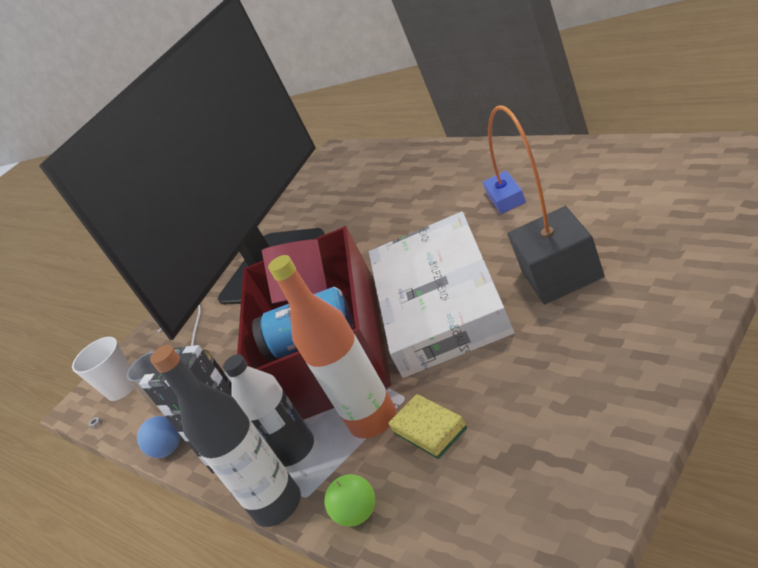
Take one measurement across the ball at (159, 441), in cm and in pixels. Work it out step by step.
Actual size ≈ 6.3 cm
Edge pixels: (144, 422), (169, 453)
Size in pixels = √((169 - 144)² + (453 - 422)²) = 40 px
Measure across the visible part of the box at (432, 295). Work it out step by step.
Actual size ≈ 18.0 cm
Edge pixels: (382, 317), (488, 272)
Size in pixels = √((488 - 382)² + (317 - 272)²) = 115 px
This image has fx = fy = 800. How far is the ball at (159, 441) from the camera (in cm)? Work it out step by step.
Depth = focal length × actual size / size in pixels = 800 × 6.3 / 40 = 126.0 cm
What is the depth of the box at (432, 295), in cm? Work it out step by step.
Depth = focal length × actual size / size in pixels = 800 × 18.0 / 115 = 125.2 cm
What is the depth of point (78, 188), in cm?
124.5
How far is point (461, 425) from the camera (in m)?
1.080
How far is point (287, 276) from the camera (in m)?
1.011
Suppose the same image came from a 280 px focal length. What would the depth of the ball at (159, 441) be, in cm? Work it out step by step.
Depth = focal length × actual size / size in pixels = 280 × 6.3 / 40 = 44.1 cm
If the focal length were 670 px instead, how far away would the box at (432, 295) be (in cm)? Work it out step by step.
Depth = focal length × actual size / size in pixels = 670 × 18.0 / 115 = 104.9 cm
